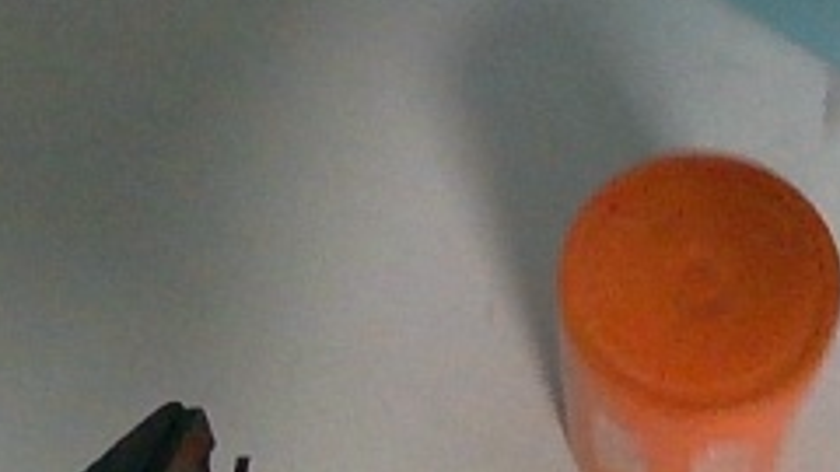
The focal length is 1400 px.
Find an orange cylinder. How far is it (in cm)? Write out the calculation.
Location: (701, 281)
Endpoints: (565, 340), (831, 340)
Span in pixels = 831 - 565 = 266 px
True span ≈ 4.2 cm
Depth = focal length × true span / span in pixels = 1400 × 4.2 / 266 = 22.1 cm
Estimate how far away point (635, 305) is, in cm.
21.9
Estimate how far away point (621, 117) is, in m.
0.33
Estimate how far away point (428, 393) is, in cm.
29.4
